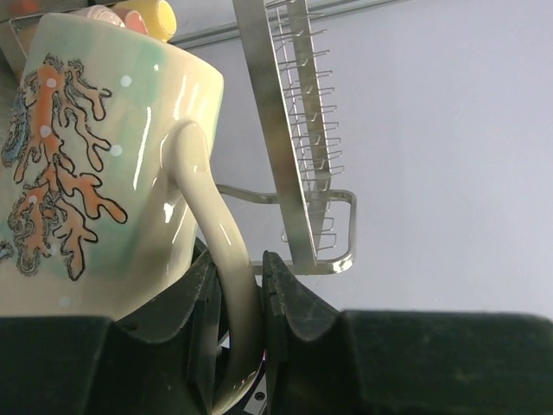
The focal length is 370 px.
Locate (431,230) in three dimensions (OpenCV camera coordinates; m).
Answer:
(0.307, 0.046, 0.769)

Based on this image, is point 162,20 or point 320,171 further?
point 320,171

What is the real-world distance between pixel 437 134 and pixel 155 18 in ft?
1.861

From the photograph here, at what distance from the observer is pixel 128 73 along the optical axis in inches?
4.67

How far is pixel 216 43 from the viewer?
0.899 metres

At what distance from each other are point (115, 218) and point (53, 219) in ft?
0.068

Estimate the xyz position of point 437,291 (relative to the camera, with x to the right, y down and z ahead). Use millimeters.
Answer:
(317, 167, 762)

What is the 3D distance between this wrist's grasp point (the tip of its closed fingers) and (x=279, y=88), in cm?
27.3

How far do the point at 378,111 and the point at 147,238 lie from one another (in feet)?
2.461

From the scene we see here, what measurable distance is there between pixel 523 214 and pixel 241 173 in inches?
22.31

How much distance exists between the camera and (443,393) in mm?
31

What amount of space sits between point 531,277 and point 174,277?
2.566 feet

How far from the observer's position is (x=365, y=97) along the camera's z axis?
80.8 centimetres

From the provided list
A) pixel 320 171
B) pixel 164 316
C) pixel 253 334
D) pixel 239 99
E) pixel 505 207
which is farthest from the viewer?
pixel 239 99

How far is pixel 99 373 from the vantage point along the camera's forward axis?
30 mm

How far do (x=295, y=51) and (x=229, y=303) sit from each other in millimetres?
556

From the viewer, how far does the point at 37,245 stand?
0.388 feet

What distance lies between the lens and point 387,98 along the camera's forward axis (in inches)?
31.34

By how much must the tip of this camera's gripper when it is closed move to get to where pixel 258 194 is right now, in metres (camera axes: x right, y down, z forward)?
(-0.020, -0.044, 0.558)

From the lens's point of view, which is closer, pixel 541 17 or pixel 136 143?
pixel 136 143

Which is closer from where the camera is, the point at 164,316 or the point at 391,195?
the point at 164,316

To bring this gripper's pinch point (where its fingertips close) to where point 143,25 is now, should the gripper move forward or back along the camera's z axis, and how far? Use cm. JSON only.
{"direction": "forward", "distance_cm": 36.4}

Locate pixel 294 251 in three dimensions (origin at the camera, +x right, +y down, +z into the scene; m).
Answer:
(0.022, 0.057, 0.492)

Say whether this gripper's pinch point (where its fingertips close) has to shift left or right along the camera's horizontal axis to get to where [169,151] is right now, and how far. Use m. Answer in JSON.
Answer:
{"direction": "left", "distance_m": 0.022}

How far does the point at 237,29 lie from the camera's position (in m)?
0.868

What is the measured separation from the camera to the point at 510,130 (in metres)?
0.740

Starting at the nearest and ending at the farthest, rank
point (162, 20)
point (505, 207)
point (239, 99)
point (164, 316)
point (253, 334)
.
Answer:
point (164, 316) < point (253, 334) < point (162, 20) < point (505, 207) < point (239, 99)
